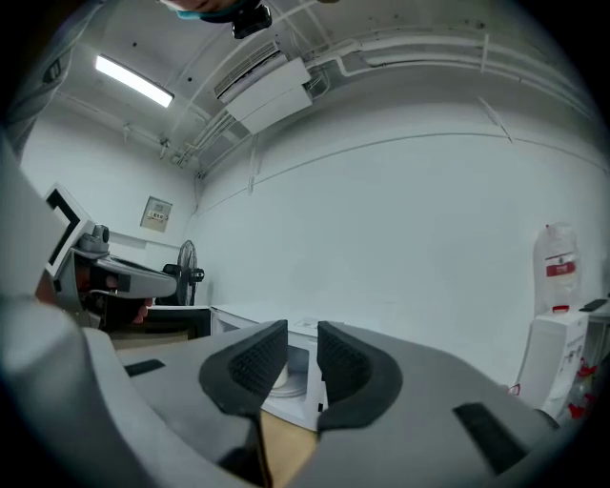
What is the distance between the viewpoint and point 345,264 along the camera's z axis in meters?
0.88

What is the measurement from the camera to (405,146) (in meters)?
0.81

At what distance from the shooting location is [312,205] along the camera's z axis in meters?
1.09

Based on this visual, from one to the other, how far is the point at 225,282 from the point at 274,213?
926 millimetres

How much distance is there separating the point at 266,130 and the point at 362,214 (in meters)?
1.99

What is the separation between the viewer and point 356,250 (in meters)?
0.86

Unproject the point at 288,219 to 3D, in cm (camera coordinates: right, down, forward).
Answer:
(-13.9, -23.1, 117.1)

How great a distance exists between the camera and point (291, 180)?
4.129ft

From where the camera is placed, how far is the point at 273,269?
114.4cm

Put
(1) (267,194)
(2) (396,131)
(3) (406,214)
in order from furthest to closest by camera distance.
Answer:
(1) (267,194) → (2) (396,131) → (3) (406,214)

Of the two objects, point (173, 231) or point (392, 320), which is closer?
point (392, 320)

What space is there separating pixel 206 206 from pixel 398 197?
2.63 meters

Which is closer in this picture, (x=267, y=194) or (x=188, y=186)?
(x=267, y=194)

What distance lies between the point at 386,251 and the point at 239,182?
1849mm

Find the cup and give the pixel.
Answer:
(279, 376)

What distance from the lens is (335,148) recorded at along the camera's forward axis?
43.27 inches

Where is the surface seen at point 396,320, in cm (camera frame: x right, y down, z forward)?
(50.5, 40.2, 66.5)

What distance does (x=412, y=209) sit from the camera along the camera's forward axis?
2.416 feet
